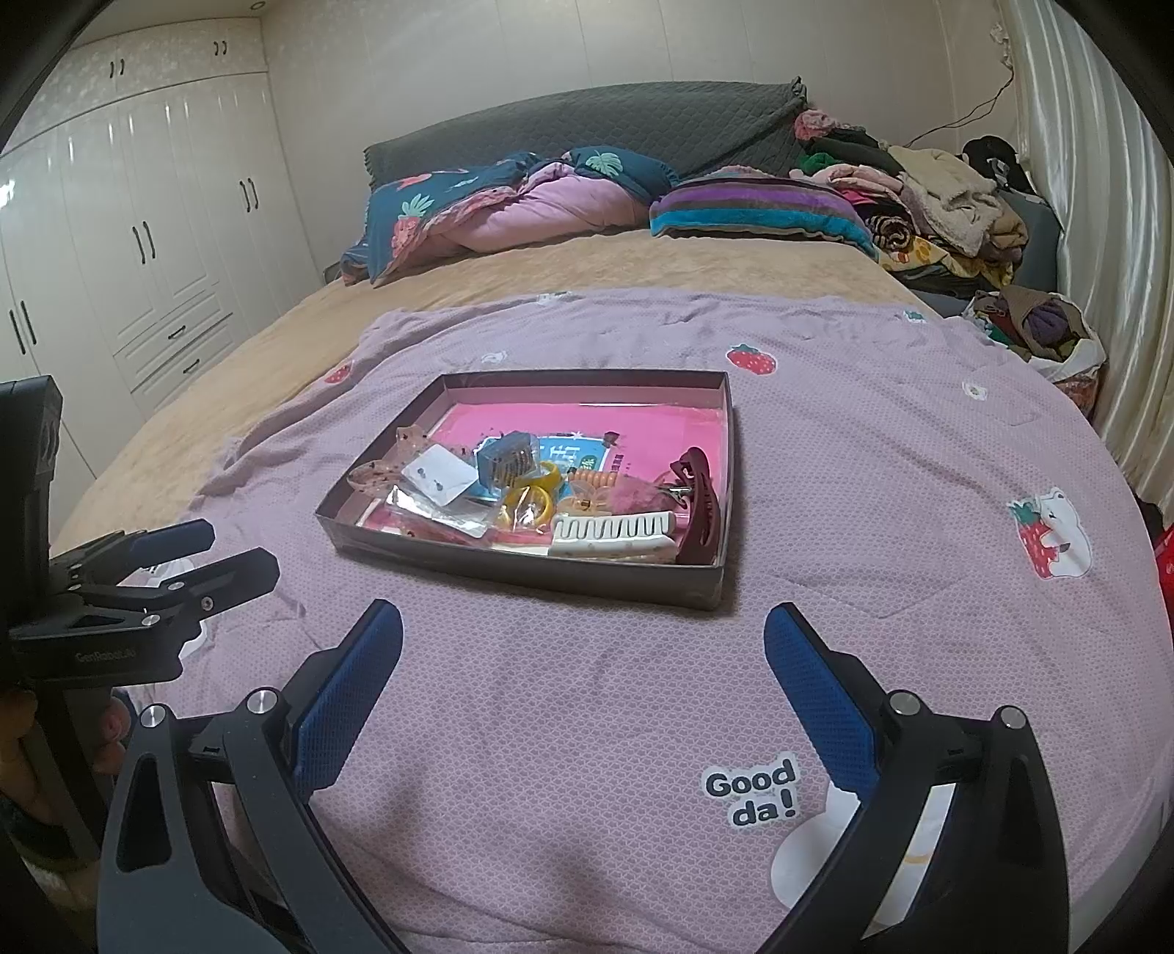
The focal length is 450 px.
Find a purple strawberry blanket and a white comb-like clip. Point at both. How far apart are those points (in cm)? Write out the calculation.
Purple strawberry blanket: pixel (548, 773), depth ~ 19.1 cm
White comb-like clip: pixel (637, 534), depth ~ 25.3 cm
Difference in the image plane ~ 12.5 cm
Depth difference = 25.3 - 19.1 = 6.2 cm
Total distance = sqrt(difference in the image plane**2 + depth difference**2) = sqrt(12.5**2 + 6.2**2) = 14.0 cm
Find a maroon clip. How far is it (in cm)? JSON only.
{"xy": [698, 548], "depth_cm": 26.7}
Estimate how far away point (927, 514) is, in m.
0.26
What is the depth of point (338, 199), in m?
2.02
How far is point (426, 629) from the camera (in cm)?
26.5
